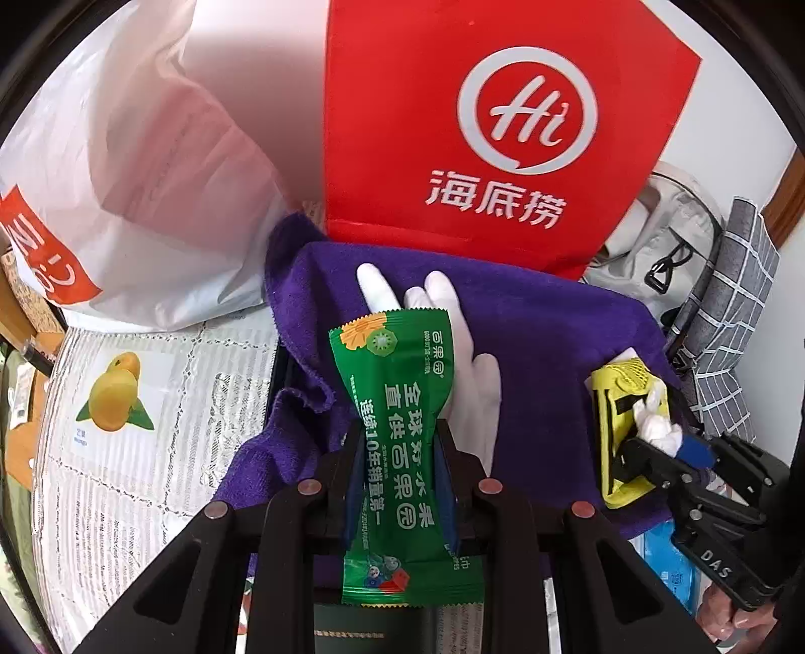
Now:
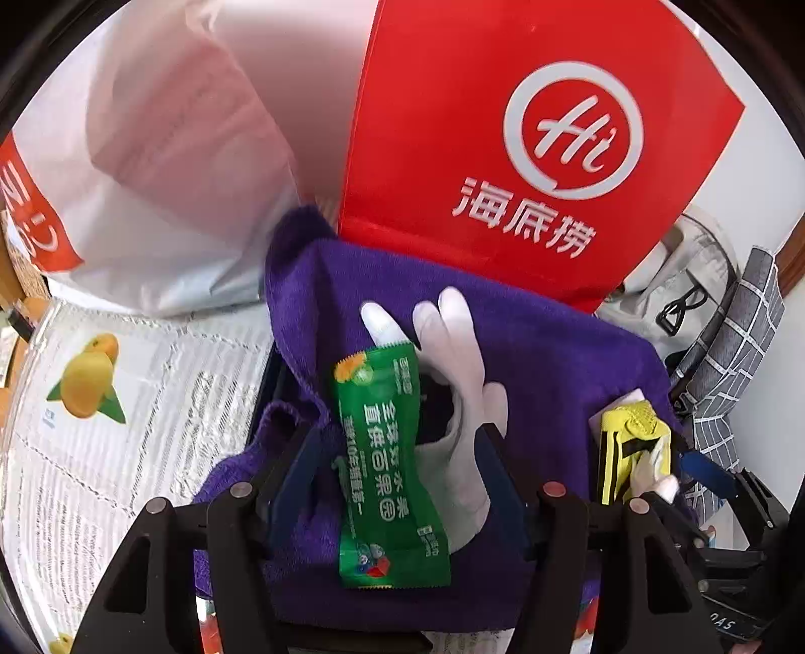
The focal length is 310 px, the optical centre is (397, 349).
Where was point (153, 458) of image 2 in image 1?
[182, 456]
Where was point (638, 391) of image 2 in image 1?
[630, 350]
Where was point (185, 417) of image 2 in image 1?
[207, 416]
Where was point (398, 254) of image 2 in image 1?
[383, 246]
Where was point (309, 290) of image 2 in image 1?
[306, 289]
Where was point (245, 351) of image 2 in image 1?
[256, 351]
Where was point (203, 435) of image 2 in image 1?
[225, 430]
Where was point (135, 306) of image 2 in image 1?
[152, 324]
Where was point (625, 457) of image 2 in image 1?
[620, 413]
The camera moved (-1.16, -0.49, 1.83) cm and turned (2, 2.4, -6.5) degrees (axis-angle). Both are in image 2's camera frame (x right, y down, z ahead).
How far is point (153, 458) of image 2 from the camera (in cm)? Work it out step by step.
In image 1: (182, 456)
Lens distortion: too large to triangulate
Depth by eye ≈ 12.7 cm
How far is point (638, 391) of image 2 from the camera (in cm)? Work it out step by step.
In image 1: (630, 350)
Lens distortion: too large to triangulate
Depth by eye ≈ 19.2 cm
